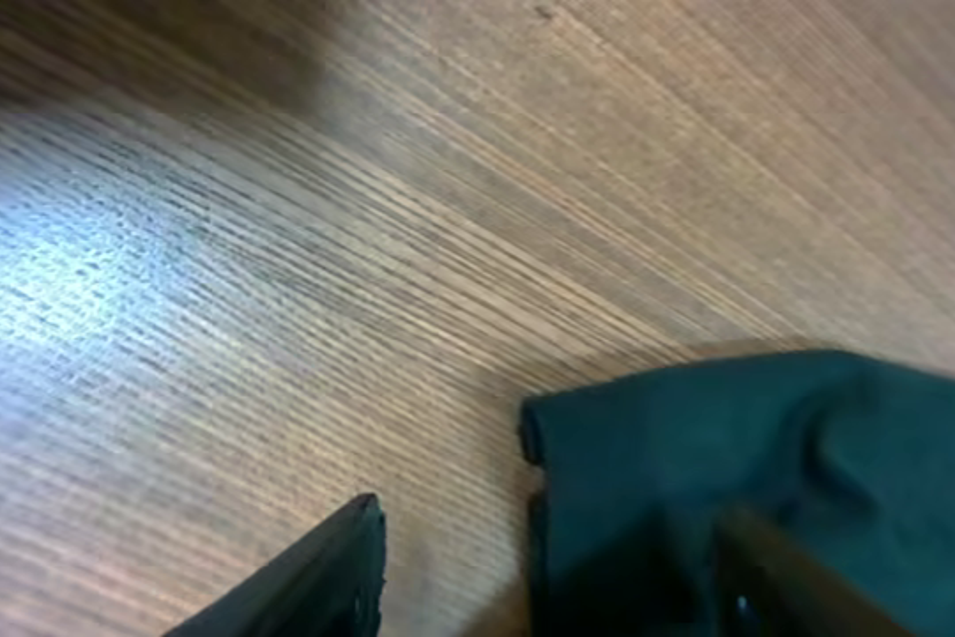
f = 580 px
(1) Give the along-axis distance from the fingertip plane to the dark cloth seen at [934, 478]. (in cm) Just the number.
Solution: 8.4
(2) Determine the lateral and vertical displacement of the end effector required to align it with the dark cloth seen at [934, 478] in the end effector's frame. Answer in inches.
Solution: right by 5.3 and down by 2.6
